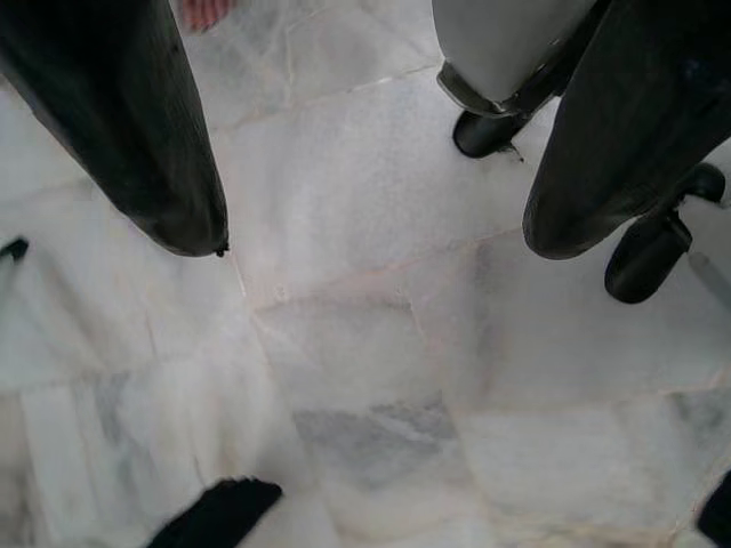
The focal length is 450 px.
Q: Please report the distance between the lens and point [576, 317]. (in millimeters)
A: It's about 626 millimeters away.
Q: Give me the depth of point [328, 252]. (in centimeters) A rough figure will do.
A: Point [328, 252] sits about 68 centimeters away.
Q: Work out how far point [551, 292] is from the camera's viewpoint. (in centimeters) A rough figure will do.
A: The camera is 63 centimeters from point [551, 292].
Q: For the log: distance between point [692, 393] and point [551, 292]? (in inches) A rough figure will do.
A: approx 9 inches
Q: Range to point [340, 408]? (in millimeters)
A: I'd say 714 millimeters.
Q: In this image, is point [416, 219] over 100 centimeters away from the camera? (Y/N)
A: N
